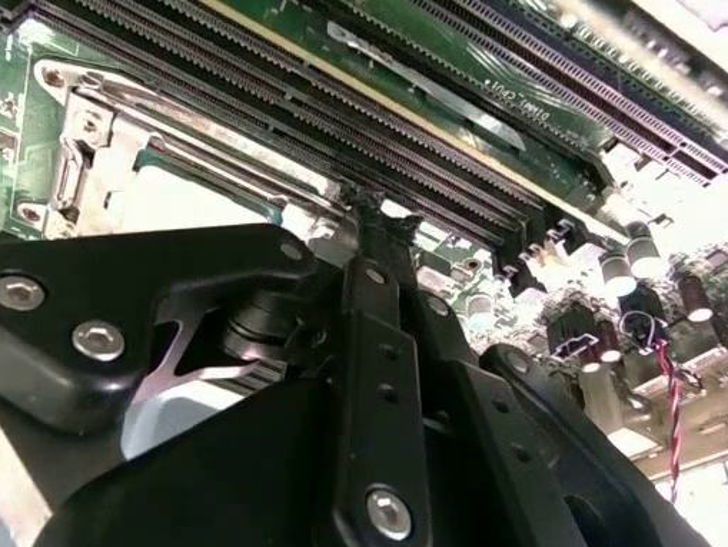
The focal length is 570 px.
deeper of the surface at column 422, row 527 and the cover seen at column 107, row 132 = the cover seen at column 107, row 132
depth order the surface at column 419, row 5 vs the surface at column 412, row 214 - farther = the surface at column 412, row 214
the surface at column 53, row 315 distance from lens = 70 mm
the surface at column 517, row 135 camera depth = 125 mm
distance from camera to the surface at column 82, row 88 = 136 mm
